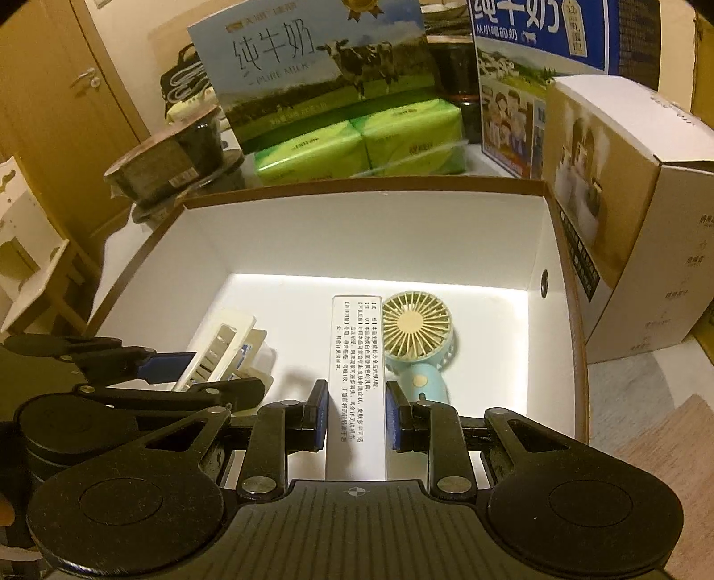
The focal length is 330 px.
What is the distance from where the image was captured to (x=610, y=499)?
0.139 ft

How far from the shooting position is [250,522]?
4.6cm

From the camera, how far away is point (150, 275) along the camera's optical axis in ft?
0.916

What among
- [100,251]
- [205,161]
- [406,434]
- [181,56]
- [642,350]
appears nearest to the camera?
[406,434]

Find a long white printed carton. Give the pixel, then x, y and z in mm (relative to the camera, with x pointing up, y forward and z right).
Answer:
[357, 370], at (-25, 136, 1)

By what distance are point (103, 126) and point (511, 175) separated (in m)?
1.758

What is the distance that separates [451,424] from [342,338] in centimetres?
7.3

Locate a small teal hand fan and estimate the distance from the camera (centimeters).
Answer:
[420, 339], 23.8 centimeters

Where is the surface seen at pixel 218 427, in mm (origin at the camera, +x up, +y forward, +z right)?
(-31, 79, -36)

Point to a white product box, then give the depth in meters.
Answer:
(625, 201), 0.124 meters

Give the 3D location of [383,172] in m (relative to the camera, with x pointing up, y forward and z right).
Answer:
(0.167, 0.386, 0.033)

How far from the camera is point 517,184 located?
0.651 feet

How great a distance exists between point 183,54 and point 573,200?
1541mm

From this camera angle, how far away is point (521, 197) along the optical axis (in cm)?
20.3

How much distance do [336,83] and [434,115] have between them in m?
0.127

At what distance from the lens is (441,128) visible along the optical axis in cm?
35.8

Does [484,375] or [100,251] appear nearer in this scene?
[484,375]

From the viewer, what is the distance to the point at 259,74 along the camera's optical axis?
314 millimetres

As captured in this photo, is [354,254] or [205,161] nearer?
[354,254]

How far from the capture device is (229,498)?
5.4 centimetres
